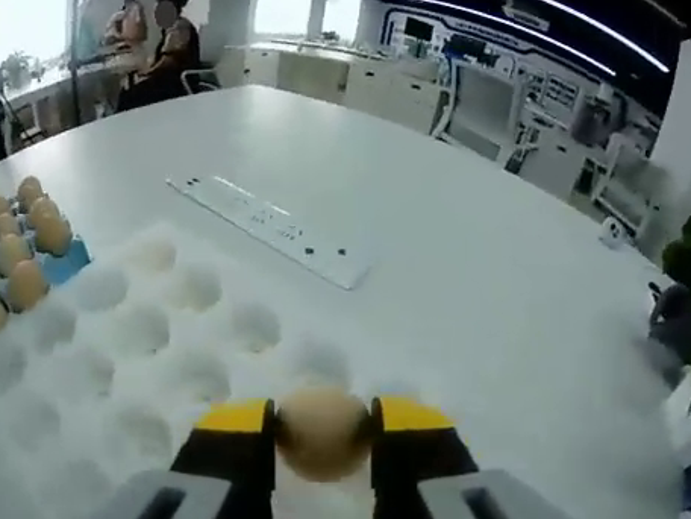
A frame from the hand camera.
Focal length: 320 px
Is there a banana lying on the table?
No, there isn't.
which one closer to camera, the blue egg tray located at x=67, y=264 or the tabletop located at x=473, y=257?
the blue egg tray
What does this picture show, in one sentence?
A gripper with yellow and black fingers holds a brown egg near a white tray of round hollows on a white table, with more eggs at the left and an office-like room behind.
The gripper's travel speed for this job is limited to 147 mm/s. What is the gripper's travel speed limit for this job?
147 mm/s
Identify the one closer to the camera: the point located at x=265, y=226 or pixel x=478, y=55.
the point located at x=265, y=226
